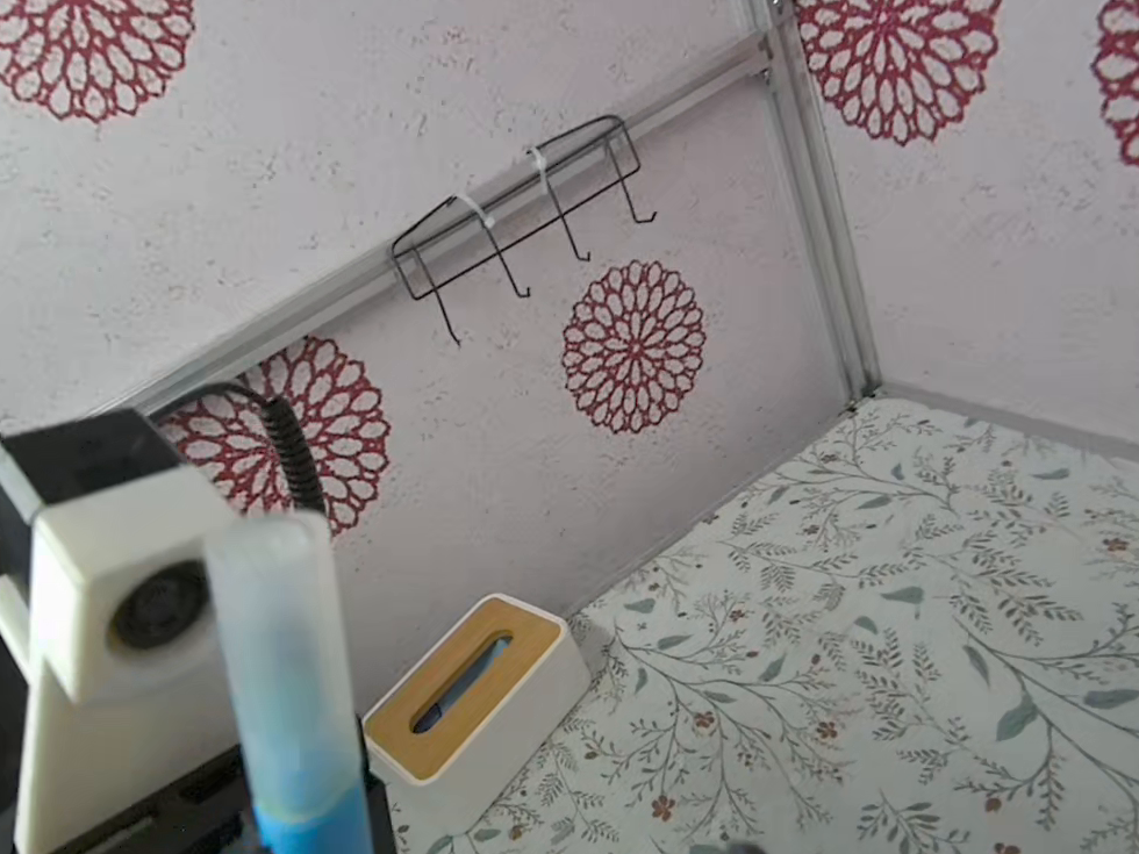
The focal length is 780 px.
**Question:** Tell me the width of the frosted blue-pen cap in the real world. Measure in inches.
**Answer:** 0.5in

**Question:** I'm curious how long the frosted blue-pen cap is. Measure in inches.
**Answer:** 1.4in

